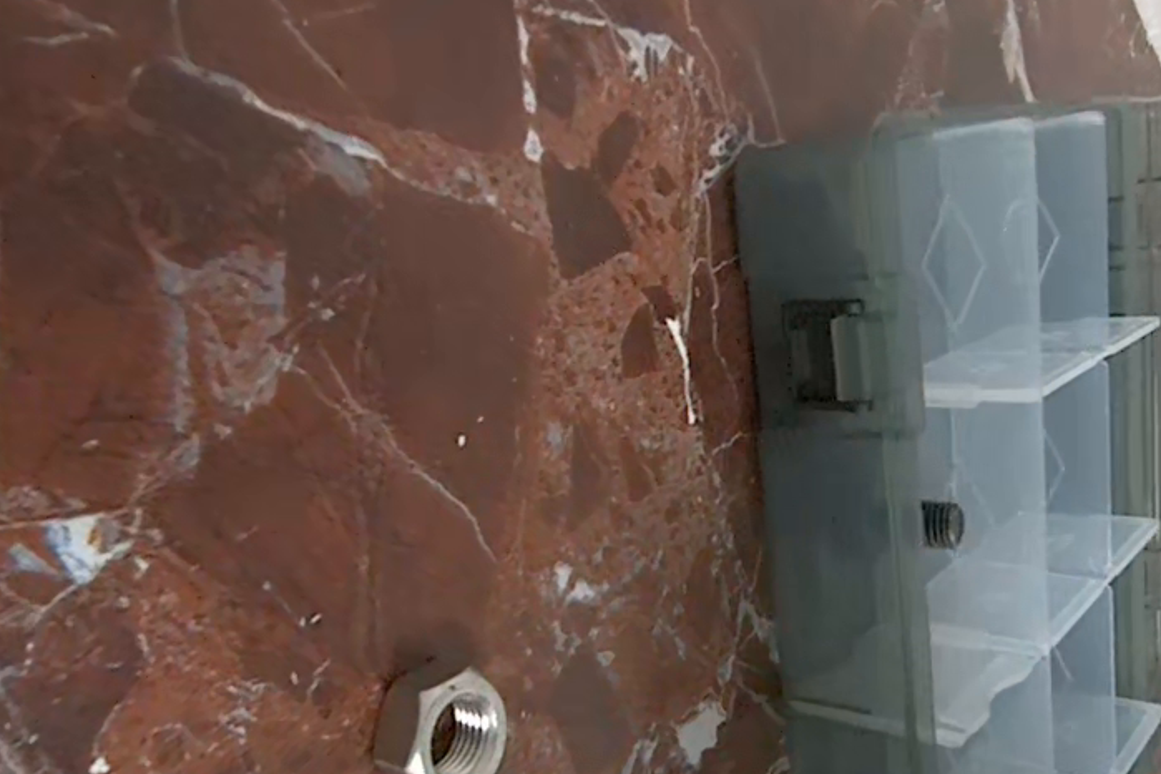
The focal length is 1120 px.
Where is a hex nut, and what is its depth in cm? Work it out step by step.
Location: (445, 715)
Opposite edges: (389, 686), (498, 771)
Size in pixels = √((498 - 389)² + (771 - 686)²) = 138 px
Real size ≈ 2.8 cm
Distance from the camera = focal length · real size / size in pixels = 1120 · 2.8 / 138 = 22.7 cm
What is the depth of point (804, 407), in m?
0.295
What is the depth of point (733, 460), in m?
0.306
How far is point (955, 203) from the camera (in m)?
0.322
